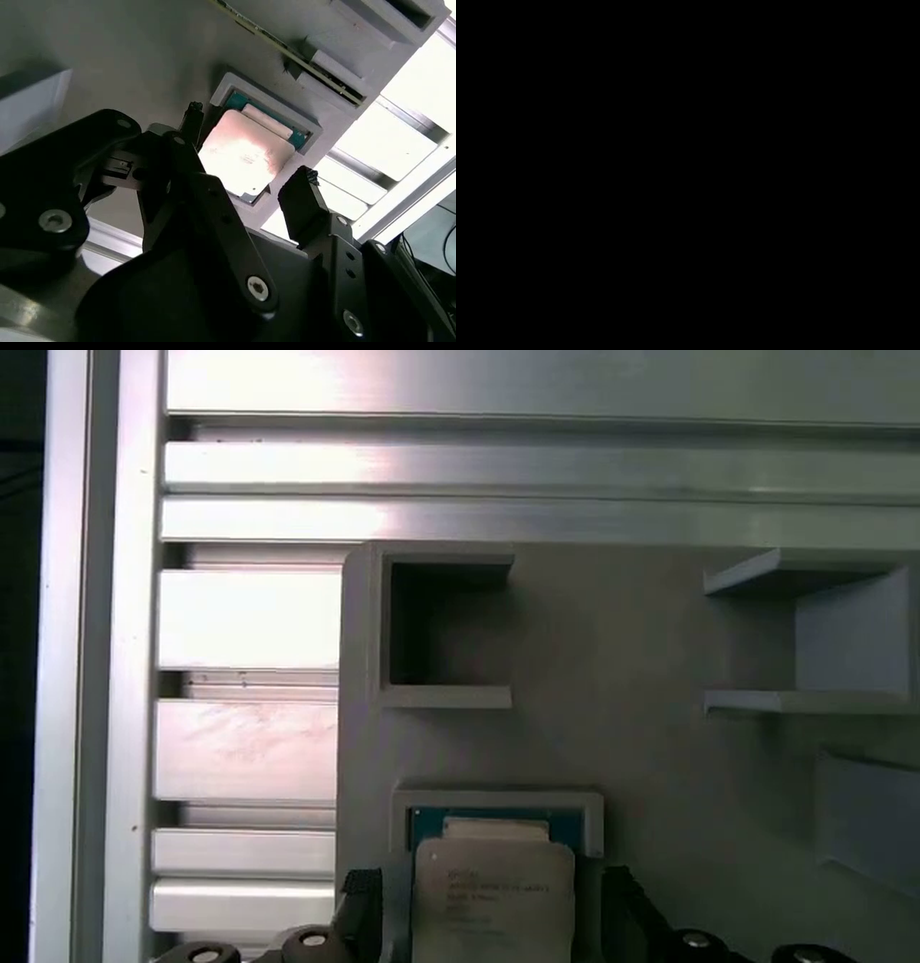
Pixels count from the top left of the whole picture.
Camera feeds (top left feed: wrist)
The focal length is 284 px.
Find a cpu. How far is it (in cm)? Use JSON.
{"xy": [246, 153], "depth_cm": 14.9}
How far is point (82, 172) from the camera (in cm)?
8.0
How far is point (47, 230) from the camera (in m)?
0.059
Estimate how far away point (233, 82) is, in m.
0.132
